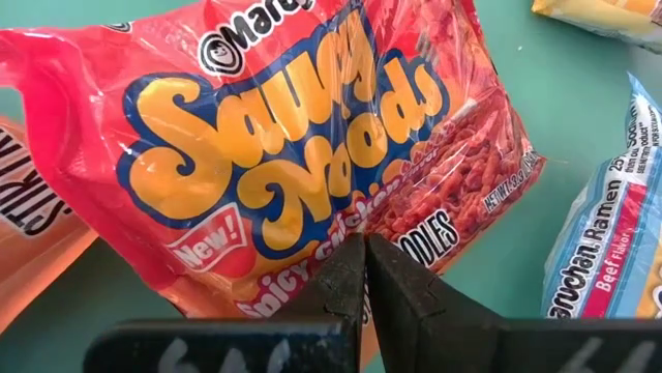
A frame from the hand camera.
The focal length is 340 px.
- Distance and direction, both horizontal and vertical, from the gripper's aim to the red noodle packet at x=300, y=155?
- 1.8 centimeters left and 3.5 centimeters up
- Depth of the red noodle packet at x=300, y=155 from the viewer?
- approximately 8.4 centimeters
